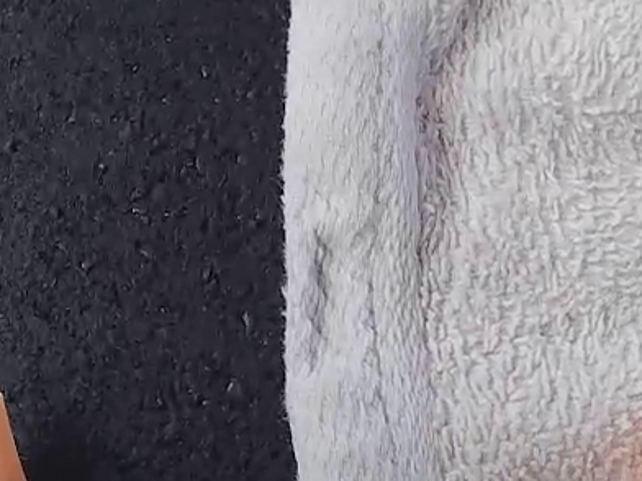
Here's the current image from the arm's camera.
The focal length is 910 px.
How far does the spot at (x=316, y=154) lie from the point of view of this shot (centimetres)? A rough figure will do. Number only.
12
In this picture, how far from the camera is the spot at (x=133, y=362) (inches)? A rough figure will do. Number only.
5
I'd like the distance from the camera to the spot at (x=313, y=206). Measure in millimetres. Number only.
120
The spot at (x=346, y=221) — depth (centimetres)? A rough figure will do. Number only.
12
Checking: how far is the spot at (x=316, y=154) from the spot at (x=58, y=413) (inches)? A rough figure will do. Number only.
2
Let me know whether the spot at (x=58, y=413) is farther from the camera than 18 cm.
no
